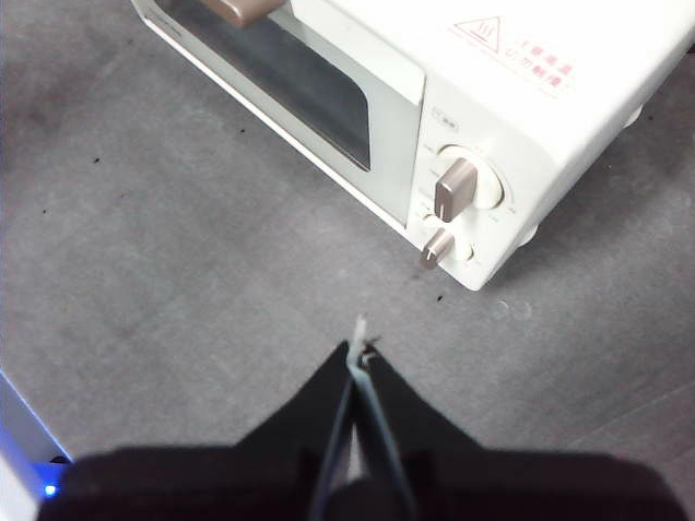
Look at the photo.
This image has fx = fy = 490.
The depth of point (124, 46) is 45.2 centimeters.
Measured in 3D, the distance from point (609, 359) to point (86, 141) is 44.3 centimeters.
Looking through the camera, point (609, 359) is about 34.4 centimeters away.
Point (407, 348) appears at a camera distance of 35.3 centimeters.
